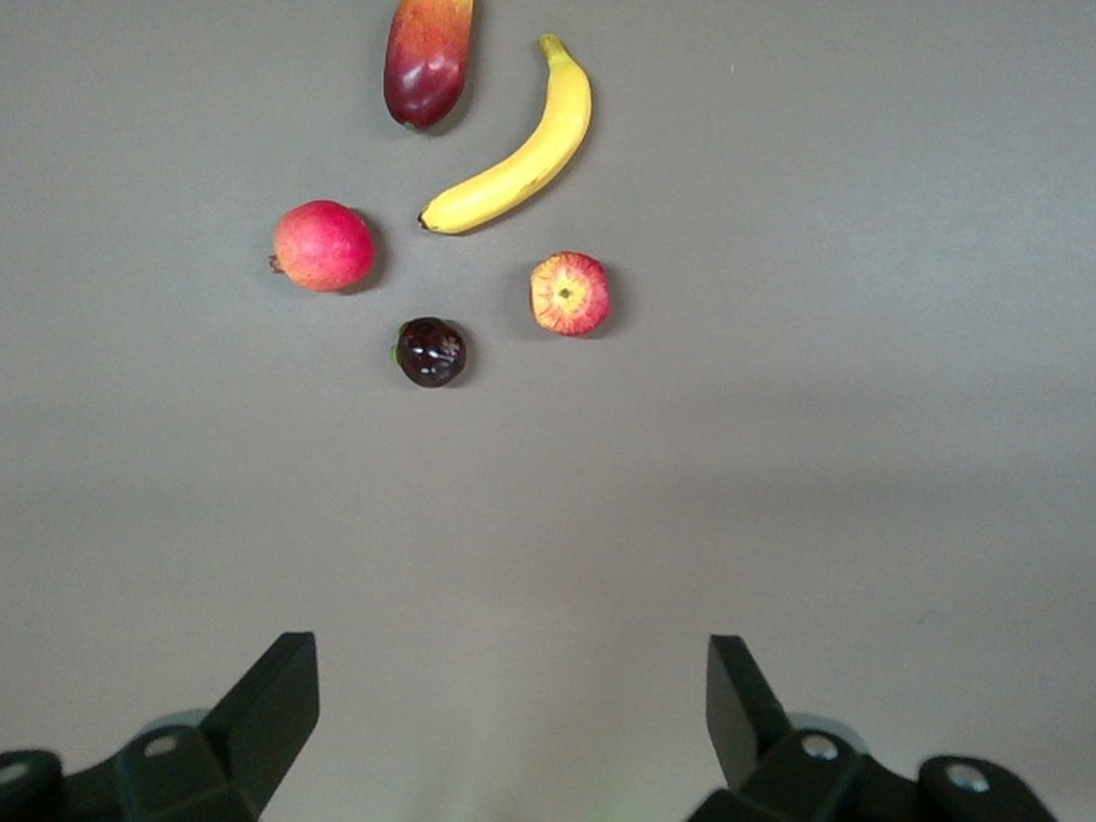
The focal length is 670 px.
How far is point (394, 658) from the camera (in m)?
0.663
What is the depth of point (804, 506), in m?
0.614
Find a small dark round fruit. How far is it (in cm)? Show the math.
Position in the image: (432, 350)
Edge pixels: (404, 324), (455, 375)
Apparent span = sqrt((455 - 404)**2 + (375 - 324)**2) = 72 px
Real span ~ 6.1 cm
Distance = focal length * real span / apparent span = 670 * 6.1 / 72 = 56.8 cm
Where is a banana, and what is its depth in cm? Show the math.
Position in the image: (507, 184)
Edge pixels: (465, 230), (578, 65)
Apparent span = sqrt((578 - 465)**2 + (230 - 65)**2) = 200 px
Real span ~ 16.4 cm
Distance = focal length * real span / apparent span = 670 * 16.4 / 200 = 54.9 cm
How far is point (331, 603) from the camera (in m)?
0.657
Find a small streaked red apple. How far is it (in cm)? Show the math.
Position in the image: (569, 286)
Edge pixels: (571, 252), (571, 334)
Apparent span = 334 - 252 = 82 px
Real span ~ 6.6 cm
Distance = focal length * real span / apparent span = 670 * 6.6 / 82 = 53.9 cm
